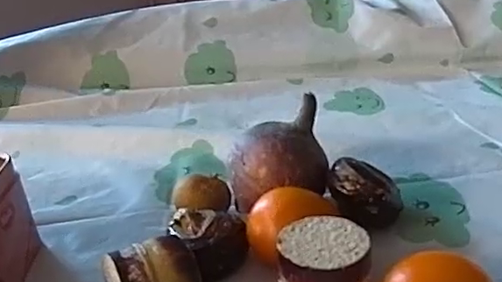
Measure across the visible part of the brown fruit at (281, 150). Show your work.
True size: about 4.1 cm
Edges: (229, 164), (317, 142)
Apparent size = sqrt((317 - 229)^2 + (164 - 142)^2) = 91 px
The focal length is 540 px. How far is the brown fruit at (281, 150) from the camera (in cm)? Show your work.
Distance = focal length * true size / apparent size = 540 * 4.1 / 91 = 24.3 cm
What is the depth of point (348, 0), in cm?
47.5
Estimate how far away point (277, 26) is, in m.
0.453
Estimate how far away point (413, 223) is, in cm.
24.6
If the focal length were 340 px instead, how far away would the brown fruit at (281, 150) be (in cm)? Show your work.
Distance = focal length * true size / apparent size = 340 * 4.1 / 91 = 15.3 cm
